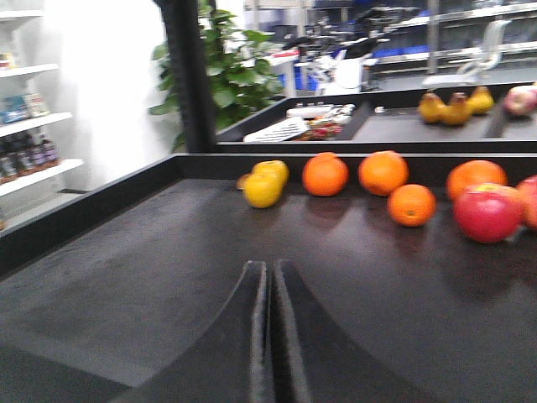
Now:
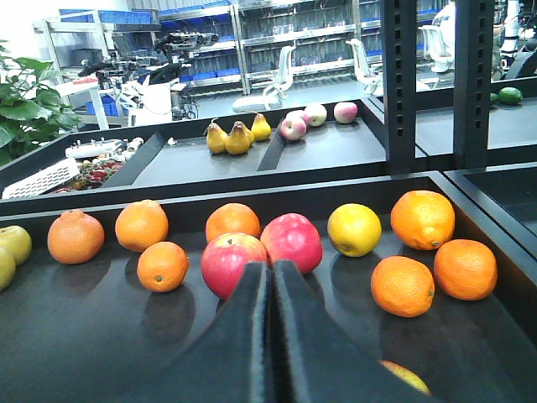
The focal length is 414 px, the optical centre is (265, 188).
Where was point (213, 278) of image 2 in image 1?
[470, 219]
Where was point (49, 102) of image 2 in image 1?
[262, 71]
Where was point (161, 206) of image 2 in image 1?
[401, 157]
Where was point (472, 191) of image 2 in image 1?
out of view
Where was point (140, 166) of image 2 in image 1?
[355, 128]
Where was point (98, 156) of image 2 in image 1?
[315, 118]
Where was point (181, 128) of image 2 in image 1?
[389, 98]
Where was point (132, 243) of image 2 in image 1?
[375, 185]
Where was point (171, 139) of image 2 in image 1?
[379, 108]
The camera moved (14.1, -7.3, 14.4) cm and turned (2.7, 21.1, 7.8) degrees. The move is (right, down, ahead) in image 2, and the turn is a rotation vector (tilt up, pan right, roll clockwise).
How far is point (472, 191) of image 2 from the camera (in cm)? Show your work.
Match in image 1: out of view, so can't triangulate
Depth by eye: about 68.7 cm
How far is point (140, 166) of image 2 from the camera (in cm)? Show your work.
Match in image 1: (355, 128)
Lens distortion: small
Corrected for the turn = (355, 128) rotated by (-2.7, -21.1, -7.8) degrees = (193, 147)
Disparity in x = 193 - 140 = 53 px
Pixels from centre = 193 - 265 = -72 px
Depth = (focal length * move right - pixels from centre * move ahead) / disparity = (414 * 14.1 - (-72) * 14.4) / 53 = (5837.4 - (-1036.8)) / 53 = 6874.2 / 53 = 129.7 cm
